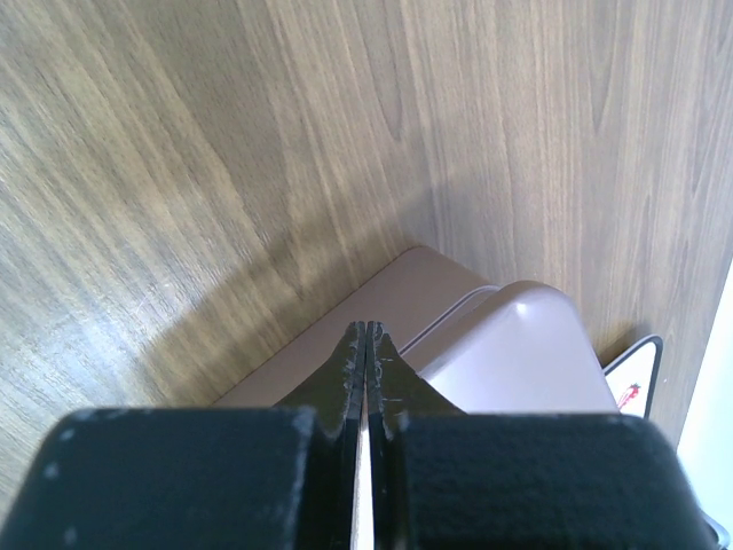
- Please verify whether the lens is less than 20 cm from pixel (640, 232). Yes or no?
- no
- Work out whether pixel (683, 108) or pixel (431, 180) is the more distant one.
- pixel (683, 108)
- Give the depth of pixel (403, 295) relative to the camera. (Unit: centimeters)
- approx. 21.6 cm
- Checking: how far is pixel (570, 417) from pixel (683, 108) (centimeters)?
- approx. 39.1 cm
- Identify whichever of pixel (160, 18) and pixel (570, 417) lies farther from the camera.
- pixel (160, 18)
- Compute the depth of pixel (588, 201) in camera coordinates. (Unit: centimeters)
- approx. 31.3 cm
